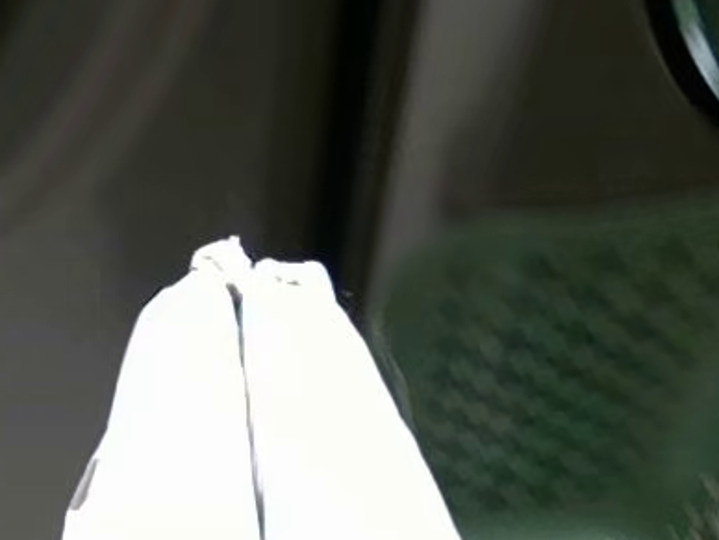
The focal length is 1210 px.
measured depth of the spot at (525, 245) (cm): 68.2
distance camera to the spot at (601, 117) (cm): 64.0
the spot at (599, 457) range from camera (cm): 84.2
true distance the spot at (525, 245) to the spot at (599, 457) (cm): 22.3
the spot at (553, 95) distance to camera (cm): 62.1
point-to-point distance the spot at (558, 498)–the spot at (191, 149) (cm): 42.1
